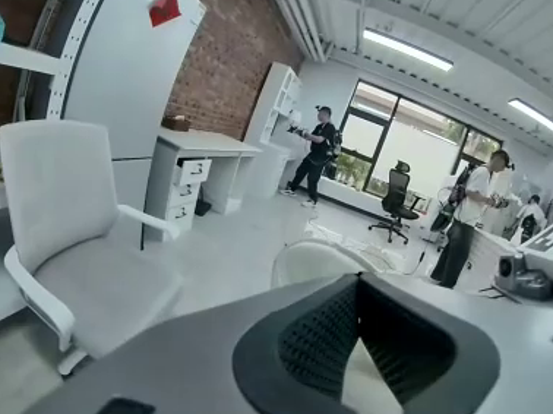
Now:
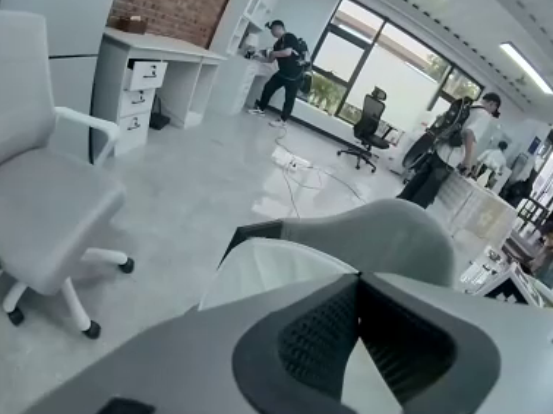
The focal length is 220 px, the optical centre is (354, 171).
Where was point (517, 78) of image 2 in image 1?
[532, 128]
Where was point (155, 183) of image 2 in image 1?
[202, 268]
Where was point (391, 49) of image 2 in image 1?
[409, 120]
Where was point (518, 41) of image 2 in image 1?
[524, 95]
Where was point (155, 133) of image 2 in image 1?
[199, 219]
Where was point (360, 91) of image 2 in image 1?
[384, 165]
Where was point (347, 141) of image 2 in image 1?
[377, 214]
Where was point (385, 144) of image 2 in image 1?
[414, 214]
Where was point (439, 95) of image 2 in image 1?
[460, 158]
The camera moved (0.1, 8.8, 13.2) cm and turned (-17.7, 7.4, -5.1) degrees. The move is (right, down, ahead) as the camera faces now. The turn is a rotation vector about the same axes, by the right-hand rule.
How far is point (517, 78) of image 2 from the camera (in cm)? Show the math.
Same point in image 1: (532, 128)
Lens distortion: too large to triangulate
Estimated depth ≈ 364.3 cm
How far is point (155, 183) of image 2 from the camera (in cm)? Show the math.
Same point in image 1: (202, 268)
Lens distortion: too large to triangulate
Estimated depth ≈ 105.5 cm
